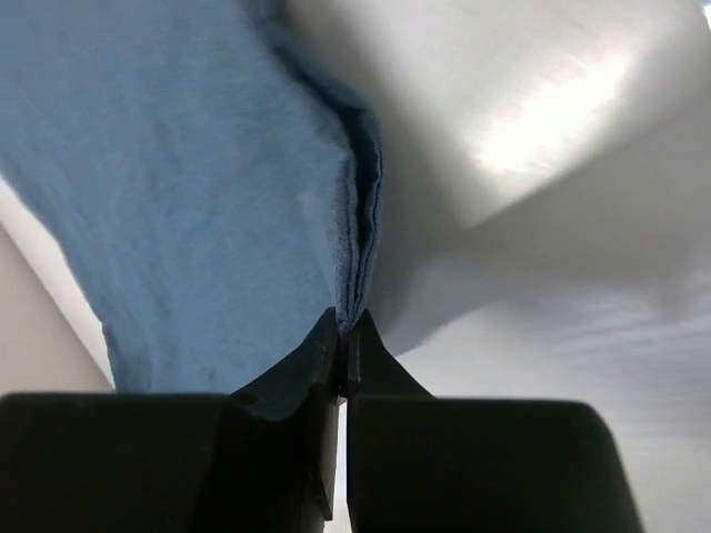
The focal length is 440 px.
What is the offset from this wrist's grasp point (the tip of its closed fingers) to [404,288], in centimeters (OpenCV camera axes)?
(2.1, -1.0, 1.9)

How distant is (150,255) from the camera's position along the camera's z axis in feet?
1.002

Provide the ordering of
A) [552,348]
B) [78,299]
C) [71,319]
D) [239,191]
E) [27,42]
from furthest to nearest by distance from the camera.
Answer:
[71,319] → [78,299] → [27,42] → [239,191] → [552,348]

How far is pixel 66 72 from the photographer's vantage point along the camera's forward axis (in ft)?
0.901

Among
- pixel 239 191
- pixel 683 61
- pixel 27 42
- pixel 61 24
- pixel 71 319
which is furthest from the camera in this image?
pixel 71 319

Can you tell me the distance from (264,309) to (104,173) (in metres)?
0.172

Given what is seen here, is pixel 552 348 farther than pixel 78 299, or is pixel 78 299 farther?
pixel 78 299

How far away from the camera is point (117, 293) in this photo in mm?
398

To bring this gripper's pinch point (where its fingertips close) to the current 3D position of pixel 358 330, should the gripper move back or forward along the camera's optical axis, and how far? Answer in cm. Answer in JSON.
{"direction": "back", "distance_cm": 3.1}

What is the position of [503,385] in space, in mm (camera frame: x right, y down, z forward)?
(51, 45, 160)

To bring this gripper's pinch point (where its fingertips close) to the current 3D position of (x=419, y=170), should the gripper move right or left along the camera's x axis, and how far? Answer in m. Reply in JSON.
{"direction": "right", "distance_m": 0.023}

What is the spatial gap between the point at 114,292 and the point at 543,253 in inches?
15.61

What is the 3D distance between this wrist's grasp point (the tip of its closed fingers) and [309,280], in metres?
0.047

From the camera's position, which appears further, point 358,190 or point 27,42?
point 27,42

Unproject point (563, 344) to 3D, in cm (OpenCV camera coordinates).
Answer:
(6.2, 2.6, 13.6)

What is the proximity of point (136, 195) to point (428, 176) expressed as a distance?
0.723 feet

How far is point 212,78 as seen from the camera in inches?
7.06

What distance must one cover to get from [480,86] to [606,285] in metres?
0.065

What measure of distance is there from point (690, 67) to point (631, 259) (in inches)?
1.80

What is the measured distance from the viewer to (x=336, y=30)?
5.44 inches

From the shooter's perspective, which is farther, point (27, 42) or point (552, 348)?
point (27, 42)

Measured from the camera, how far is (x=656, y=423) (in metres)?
0.128

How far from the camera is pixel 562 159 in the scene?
0.112 metres

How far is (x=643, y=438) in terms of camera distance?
132 millimetres

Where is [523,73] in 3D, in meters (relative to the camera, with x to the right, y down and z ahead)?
(0.040, -0.048, 0.110)

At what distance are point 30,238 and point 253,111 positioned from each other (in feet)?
2.060

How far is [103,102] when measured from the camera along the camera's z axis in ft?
0.846
